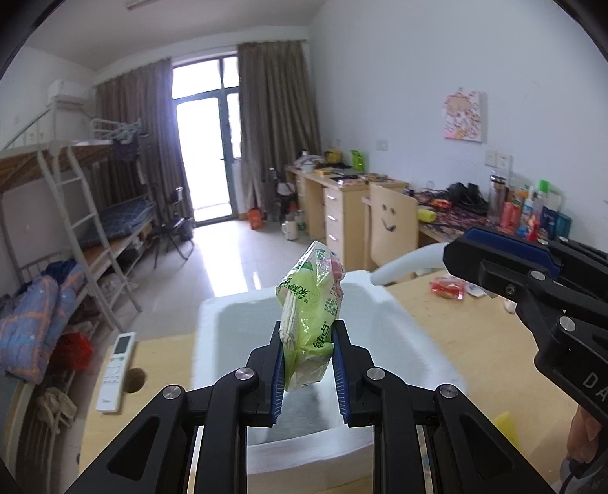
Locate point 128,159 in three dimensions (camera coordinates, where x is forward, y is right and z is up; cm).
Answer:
(199.1, -189.0, 98.9)

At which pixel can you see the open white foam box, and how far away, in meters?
(420,345), 0.154 meters

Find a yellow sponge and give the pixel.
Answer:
(503,426)

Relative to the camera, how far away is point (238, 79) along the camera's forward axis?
273.9 centimetres

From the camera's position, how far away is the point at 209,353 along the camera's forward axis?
0.533ft

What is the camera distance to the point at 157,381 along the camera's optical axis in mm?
295

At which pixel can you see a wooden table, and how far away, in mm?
(483, 341), 314 mm

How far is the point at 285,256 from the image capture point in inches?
92.78

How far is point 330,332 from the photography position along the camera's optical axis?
0.339 feet

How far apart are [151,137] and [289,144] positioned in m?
2.004

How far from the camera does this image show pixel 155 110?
2.523 meters

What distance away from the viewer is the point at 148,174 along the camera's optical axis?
104.42 inches

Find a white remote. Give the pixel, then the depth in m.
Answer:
(116, 369), 0.285 m

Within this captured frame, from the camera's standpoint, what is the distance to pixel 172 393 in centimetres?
6.0

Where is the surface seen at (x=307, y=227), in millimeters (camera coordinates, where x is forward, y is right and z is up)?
(2678, 39, 217)

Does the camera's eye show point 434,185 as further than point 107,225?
No

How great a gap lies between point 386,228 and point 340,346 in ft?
3.332

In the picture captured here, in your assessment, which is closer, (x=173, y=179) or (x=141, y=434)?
(x=141, y=434)

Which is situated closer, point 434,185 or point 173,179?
point 434,185

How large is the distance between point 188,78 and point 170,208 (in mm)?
2033

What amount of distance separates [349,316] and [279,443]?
0.536 ft
